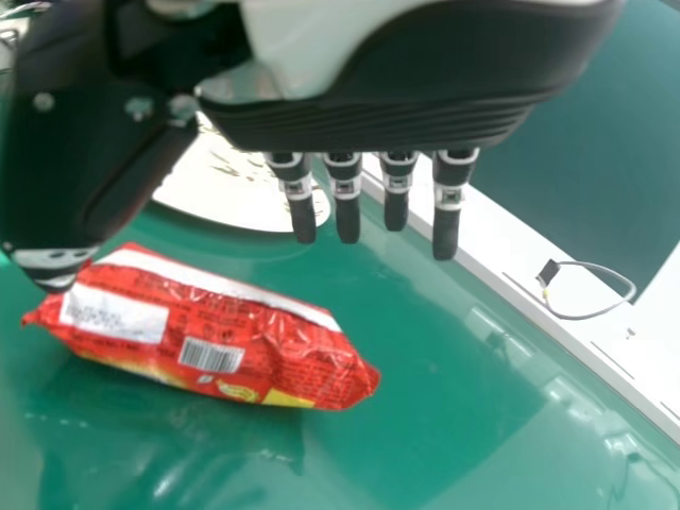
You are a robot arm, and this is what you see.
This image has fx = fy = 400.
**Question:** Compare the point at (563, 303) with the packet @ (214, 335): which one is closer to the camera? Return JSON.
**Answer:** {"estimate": "packet @ (214, 335)"}

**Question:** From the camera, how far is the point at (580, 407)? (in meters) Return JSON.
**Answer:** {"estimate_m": 0.327}

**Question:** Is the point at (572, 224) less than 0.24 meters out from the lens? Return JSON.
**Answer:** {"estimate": false}

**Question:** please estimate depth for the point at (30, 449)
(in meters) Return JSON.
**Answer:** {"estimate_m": 0.116}

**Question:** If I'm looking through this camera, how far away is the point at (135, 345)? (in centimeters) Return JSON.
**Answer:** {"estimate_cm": 14.4}

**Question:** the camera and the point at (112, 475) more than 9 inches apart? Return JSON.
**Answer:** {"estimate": false}

